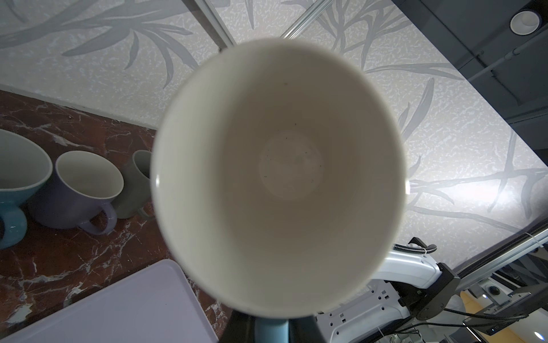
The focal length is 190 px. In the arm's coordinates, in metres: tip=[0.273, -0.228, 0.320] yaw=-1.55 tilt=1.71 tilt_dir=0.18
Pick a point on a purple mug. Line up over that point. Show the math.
Purple mug: pixel (67, 205)
Where the gripper would land: below the picture
Error right in the picture ≈ -0.158 m
Error up in the picture ≈ 0.179 m
Picture right, in the arm's axes = (cos(yaw), sin(yaw)) = (cos(-1.55), sin(-1.55)) = (0.021, -1.000)
Picture up, in the arm's axes = (-sin(yaw), cos(yaw)) = (1.000, 0.021)
Move = error right × picture right + error up × picture up = -0.158 × (0.021, -1.000) + 0.179 × (1.000, 0.021) = (0.176, 0.162) m
Target = tip + move = (0.273, -0.228) + (0.176, 0.162) = (0.449, -0.066) m
Distance to move = √(0.176² + 0.162²) = 0.239 m
Lined up to begin with (within 0.02 m)? 0.239 ≥ 0.02, so no
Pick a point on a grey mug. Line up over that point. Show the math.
Grey mug: pixel (128, 204)
Where the gripper would land: below the picture
Error right in the picture ≈ -0.119 m
Error up in the picture ≈ 0.270 m
Picture right, in the arm's axes = (cos(yaw), sin(yaw)) = (cos(-1.55), sin(-1.55)) = (0.021, -1.000)
Picture up, in the arm's axes = (-sin(yaw), cos(yaw)) = (1.000, 0.021)
Move = error right × picture right + error up × picture up = -0.119 × (0.021, -1.000) + 0.270 × (1.000, 0.021) = (0.268, 0.125) m
Target = tip + move = (0.273, -0.228) + (0.268, 0.125) = (0.541, -0.103) m
Distance to move = √(0.268² + 0.125²) = 0.296 m
Lined up to begin with (within 0.02 m)? 0.296 ≥ 0.02, so no
